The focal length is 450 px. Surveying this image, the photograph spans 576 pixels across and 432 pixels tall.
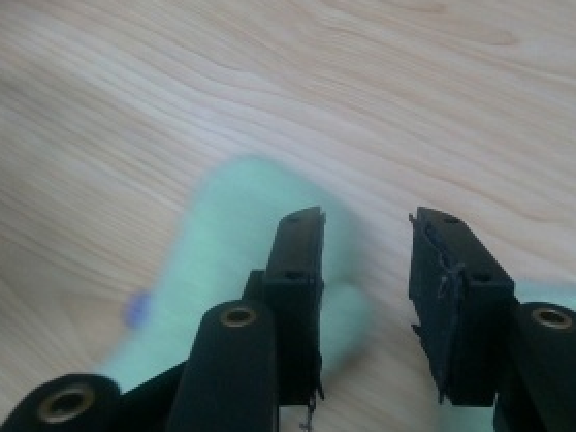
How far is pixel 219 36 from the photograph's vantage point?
0.24 meters

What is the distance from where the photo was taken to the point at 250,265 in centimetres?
15.4

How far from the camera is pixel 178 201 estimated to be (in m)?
0.20

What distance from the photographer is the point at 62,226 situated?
0.19m

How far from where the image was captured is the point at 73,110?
0.726 feet

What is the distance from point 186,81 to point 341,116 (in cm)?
7.8

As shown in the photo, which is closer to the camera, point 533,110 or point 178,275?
point 178,275

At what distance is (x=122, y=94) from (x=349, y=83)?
0.11 meters

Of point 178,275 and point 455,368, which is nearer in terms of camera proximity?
point 455,368

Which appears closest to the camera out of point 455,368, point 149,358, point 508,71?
point 455,368

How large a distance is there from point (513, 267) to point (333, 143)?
0.09 m

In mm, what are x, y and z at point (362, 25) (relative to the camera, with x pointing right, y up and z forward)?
(40, 101, 237)

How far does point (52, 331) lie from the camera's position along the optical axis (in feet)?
0.57

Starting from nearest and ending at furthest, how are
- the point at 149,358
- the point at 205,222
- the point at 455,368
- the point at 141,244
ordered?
1. the point at 455,368
2. the point at 149,358
3. the point at 205,222
4. the point at 141,244

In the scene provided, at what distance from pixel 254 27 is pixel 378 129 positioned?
90mm

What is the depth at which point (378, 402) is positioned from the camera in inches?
6.07

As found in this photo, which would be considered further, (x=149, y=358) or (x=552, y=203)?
(x=552, y=203)

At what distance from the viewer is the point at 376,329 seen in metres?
0.17

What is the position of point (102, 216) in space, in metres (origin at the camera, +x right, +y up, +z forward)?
(-0.077, 0.000, 0.194)

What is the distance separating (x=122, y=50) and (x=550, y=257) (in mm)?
224

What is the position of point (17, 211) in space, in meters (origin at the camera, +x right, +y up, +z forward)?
(-0.113, 0.002, 0.198)

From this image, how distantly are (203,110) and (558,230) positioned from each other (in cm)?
16.7

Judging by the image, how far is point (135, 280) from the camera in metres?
0.18
